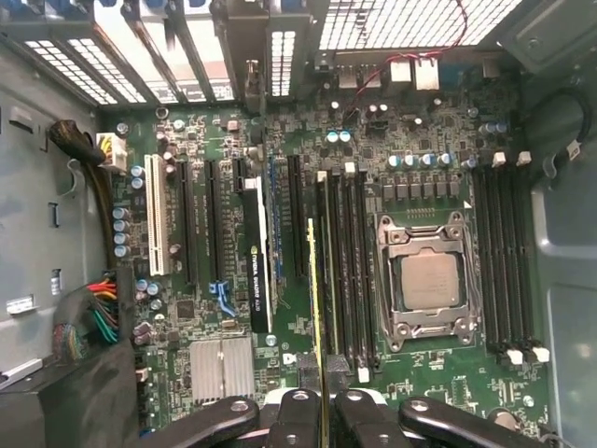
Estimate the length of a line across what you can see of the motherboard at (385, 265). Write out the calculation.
Actual size ≈ 30.4 cm
Opposite edges: (136, 292), (533, 250)
Apparent size = √((533 - 136)² + (292 - 250)²) = 399 px
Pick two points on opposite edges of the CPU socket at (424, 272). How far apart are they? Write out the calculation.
Actual size ≈ 8.3 cm
Opposite edges: (419, 227), (431, 336)
Apparent size = √((431 - 419)² + (336 - 227)²) = 110 px
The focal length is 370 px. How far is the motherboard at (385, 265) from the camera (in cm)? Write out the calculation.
Depth = focal length · actual size / apparent size = 370 · 30.4 / 399 = 28.2 cm
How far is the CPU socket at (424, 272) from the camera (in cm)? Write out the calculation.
Depth = focal length · actual size / apparent size = 370 · 8.3 / 110 = 27.9 cm
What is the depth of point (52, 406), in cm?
16.0
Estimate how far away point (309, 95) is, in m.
0.284
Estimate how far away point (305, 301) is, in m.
0.278
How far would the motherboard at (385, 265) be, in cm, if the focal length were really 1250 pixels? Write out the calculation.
Depth = focal length · actual size / apparent size = 1250 · 30.4 / 399 = 95.2 cm
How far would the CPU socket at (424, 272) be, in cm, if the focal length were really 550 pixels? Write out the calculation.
Depth = focal length · actual size / apparent size = 550 · 8.3 / 110 = 41.5 cm
